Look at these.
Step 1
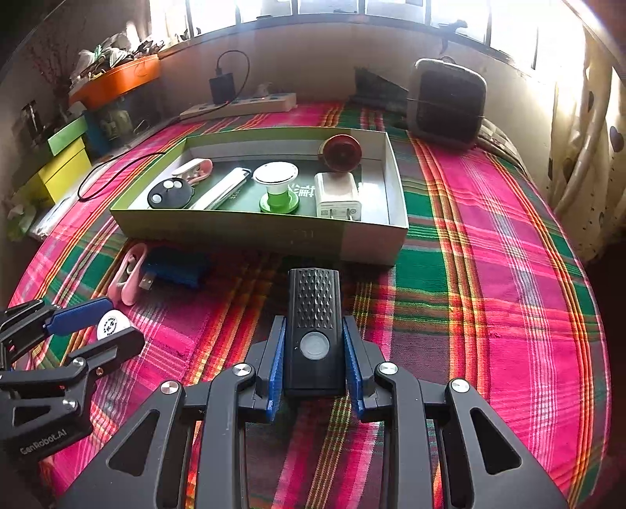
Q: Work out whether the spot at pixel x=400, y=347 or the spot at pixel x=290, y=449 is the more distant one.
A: My answer is the spot at pixel x=400, y=347.
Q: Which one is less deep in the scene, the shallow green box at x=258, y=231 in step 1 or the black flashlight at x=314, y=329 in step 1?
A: The black flashlight, it seems.
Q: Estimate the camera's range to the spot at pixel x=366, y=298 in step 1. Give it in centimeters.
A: Maybe 13.9 cm.
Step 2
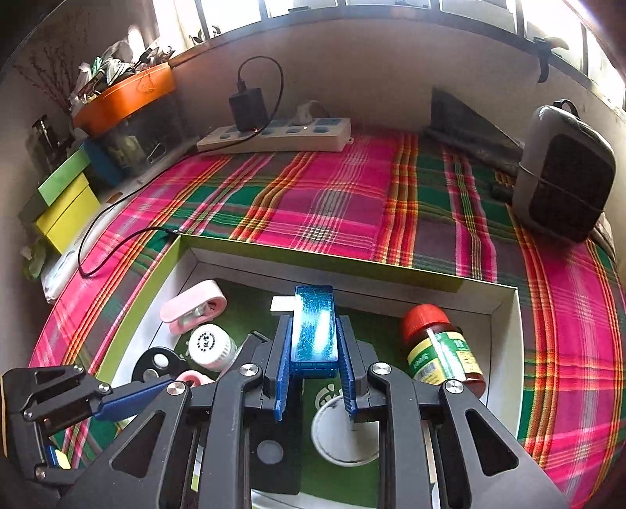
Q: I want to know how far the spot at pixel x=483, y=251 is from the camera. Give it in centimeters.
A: That's 16.4 cm.
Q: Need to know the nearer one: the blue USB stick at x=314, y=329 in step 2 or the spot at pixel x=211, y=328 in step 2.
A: The closer one is the blue USB stick at x=314, y=329 in step 2.
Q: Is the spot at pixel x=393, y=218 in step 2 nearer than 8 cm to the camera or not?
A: No
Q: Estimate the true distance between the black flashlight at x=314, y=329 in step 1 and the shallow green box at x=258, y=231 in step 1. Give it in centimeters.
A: 7.3 cm
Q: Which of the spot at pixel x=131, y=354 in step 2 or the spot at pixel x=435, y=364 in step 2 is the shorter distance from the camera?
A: Should be the spot at pixel x=435, y=364 in step 2.
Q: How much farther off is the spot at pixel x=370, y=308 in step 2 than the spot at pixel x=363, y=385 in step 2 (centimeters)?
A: Looks like 7.4 cm.
